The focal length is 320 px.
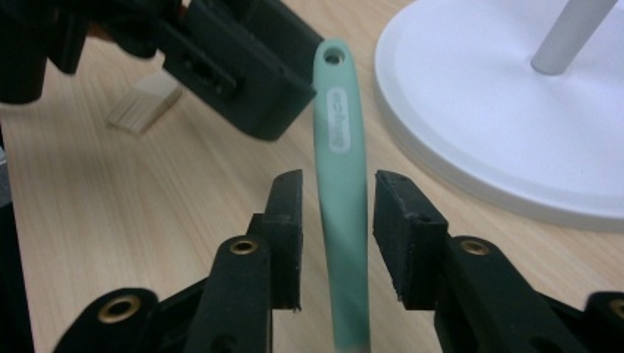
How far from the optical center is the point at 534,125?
0.555 ft

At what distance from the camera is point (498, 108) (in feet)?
0.585

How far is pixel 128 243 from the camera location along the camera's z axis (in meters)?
0.159

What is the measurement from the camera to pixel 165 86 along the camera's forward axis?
21.5 cm

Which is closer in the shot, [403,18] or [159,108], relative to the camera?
[159,108]

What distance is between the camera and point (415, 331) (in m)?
0.128

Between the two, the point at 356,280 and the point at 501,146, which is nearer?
the point at 356,280

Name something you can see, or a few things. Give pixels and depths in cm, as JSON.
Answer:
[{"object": "teal utensil handle", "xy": [339, 183], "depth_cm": 8.8}]

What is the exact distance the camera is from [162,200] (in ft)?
0.562

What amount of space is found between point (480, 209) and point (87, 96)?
0.262 m

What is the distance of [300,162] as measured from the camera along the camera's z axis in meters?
0.180

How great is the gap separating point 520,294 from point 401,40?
0.656ft

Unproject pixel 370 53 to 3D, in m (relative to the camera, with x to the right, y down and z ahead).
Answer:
(0.042, -0.088, 0.229)

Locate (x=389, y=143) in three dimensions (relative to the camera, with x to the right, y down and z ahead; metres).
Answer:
(0.044, -0.019, 0.182)

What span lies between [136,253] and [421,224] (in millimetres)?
142

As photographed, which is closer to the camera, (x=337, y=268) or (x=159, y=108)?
(x=337, y=268)

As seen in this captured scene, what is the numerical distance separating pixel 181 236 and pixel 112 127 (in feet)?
0.333

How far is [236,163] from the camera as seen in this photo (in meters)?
0.182
